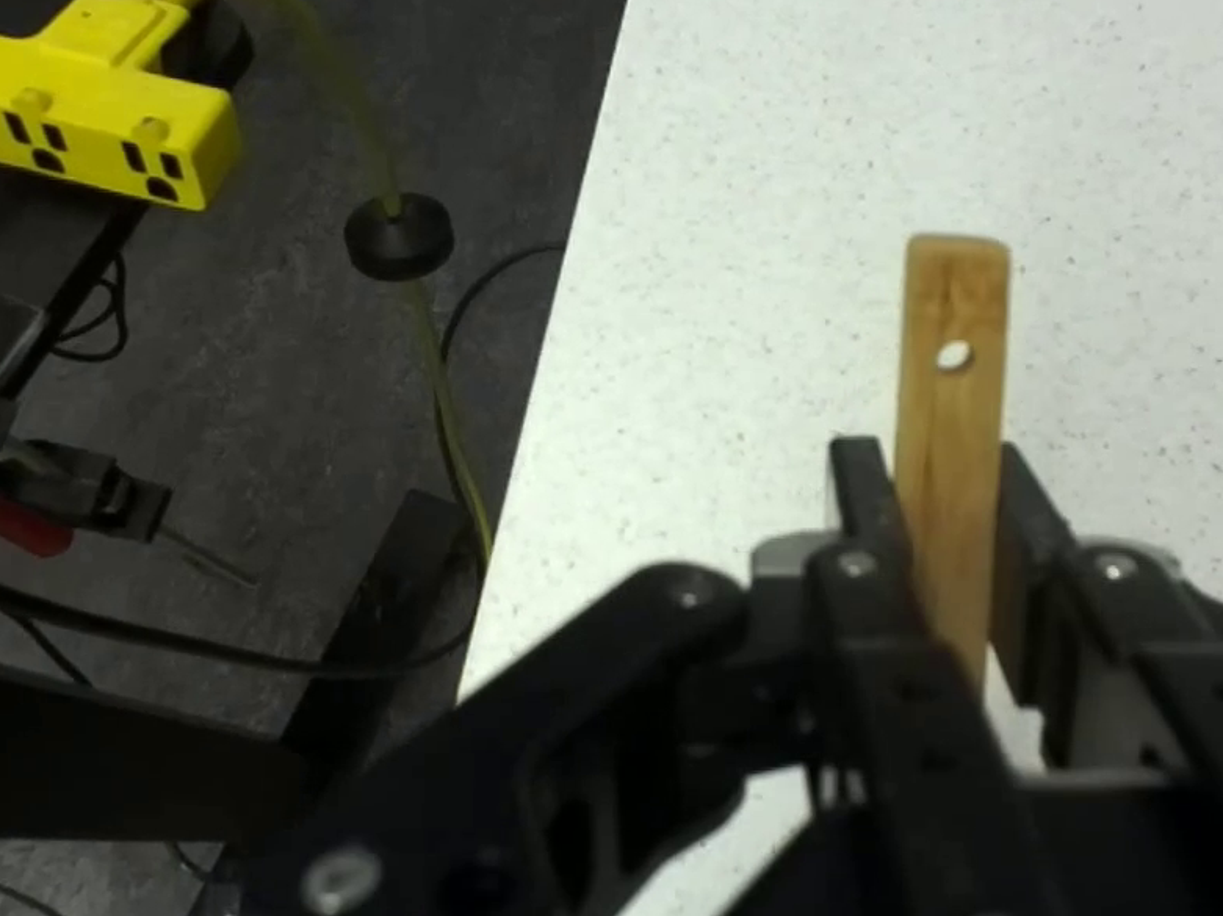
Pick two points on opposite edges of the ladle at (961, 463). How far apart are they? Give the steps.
Real span ≈ 1.3 cm
Endpoints: (893, 460), (999, 465)
Span in the image = √((999 − 893)² + (465 − 460)²) = 106 px
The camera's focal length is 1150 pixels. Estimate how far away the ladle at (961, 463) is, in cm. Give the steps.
Depth = focal length × real span / span in the image = 1150 × 1.3 / 106 = 14.1 cm
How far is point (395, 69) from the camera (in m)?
1.470
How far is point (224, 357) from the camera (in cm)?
128.2
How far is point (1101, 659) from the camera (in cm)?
11.1
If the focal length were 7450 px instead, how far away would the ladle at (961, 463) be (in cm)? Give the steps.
Depth = focal length × real span / span in the image = 7450 × 1.3 / 106 = 91.4 cm
